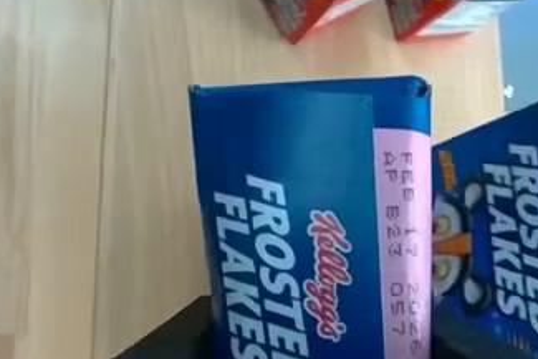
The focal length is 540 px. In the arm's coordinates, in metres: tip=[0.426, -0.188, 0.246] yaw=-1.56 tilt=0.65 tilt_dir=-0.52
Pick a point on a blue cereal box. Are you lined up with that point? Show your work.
Blue cereal box: pixel (310, 148)
Spot straight below the gripper: (138, 322)
Error right in the image: about -0.017 m, after correcting for the viewing angle (in raw pixels, the point is right of the landing spot)
Error up in the image: about 0.023 m
Image right, in the arm's axes = (cos(yaw), sin(yaw)) = (cos(-1.56), sin(-1.56)) = (0.011, -1.000)
Image up, in the arm's axes = (-sin(yaw), cos(yaw)) = (1.000, 0.011)
Move = error right * image right + error up * image up = -0.017 * (0.011, -1.000) + 0.023 * (1.000, 0.011) = (0.023, 0.017) m
Goal = tip + move = (0.426, -0.188) + (0.023, 0.017) = (0.449, -0.171) m
Length of the move = sqrt(0.023^2 + 0.017^2) = 0.029 m
Lined up (within 0.02 m)? 0.029 >= 0.02, so no
